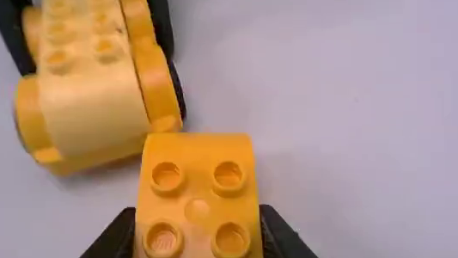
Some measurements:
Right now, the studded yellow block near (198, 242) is 0.9 centimeters from the gripper tips.
